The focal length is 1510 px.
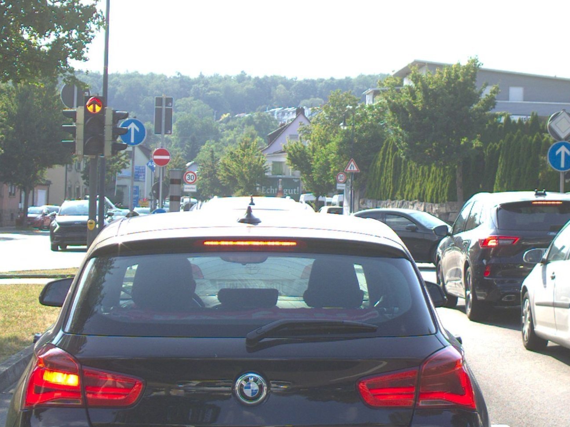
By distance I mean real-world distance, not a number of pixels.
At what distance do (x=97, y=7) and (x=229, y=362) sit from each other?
40.7 ft

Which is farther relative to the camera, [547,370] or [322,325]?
[547,370]

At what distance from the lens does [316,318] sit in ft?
16.9

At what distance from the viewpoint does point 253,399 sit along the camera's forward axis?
16.1ft

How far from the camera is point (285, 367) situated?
16.1 ft

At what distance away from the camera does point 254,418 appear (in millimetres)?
4762

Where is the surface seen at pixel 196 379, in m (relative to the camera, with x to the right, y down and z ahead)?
(-0.29, 0.53, 4.88)

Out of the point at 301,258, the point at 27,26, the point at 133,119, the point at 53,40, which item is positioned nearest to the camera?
the point at 301,258

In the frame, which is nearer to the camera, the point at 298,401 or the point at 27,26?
the point at 298,401

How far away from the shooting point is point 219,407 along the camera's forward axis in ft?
15.9

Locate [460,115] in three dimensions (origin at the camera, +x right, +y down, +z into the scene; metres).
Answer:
(7.14, -3.94, 61.42)

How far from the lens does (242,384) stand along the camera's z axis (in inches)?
191

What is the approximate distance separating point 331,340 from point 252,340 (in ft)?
0.85

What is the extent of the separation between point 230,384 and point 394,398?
54cm

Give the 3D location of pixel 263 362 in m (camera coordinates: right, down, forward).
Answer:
(-0.07, 0.49, 4.94)

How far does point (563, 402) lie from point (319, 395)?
682 centimetres

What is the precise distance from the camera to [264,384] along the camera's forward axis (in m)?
4.88

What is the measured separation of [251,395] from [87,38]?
13.2m

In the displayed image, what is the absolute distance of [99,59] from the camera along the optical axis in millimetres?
16964

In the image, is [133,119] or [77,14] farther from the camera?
[133,119]

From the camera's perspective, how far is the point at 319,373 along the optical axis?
16.1 feet

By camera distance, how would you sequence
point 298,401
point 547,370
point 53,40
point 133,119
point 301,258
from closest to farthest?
point 298,401 < point 301,258 < point 547,370 < point 53,40 < point 133,119

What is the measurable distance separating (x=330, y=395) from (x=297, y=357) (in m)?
0.16
